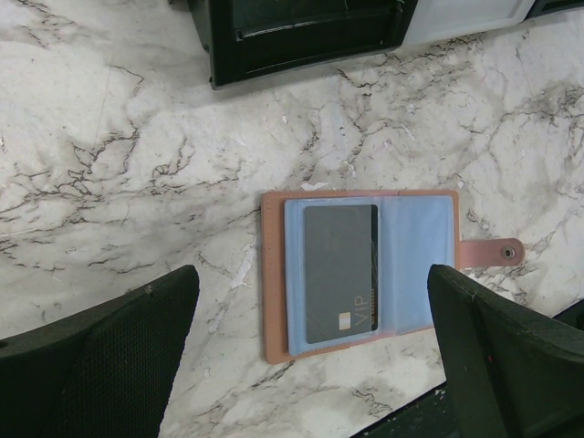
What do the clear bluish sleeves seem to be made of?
They seem to be made of translucent plastic.
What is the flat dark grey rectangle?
It is a card marked VIP.
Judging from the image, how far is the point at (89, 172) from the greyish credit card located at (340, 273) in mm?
149 mm
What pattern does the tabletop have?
It has a white marble pattern with dark grey veins.
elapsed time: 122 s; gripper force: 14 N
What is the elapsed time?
122 s
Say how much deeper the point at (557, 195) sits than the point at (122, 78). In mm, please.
144 mm
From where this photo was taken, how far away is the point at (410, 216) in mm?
272 mm
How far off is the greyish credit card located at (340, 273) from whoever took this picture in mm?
251 mm
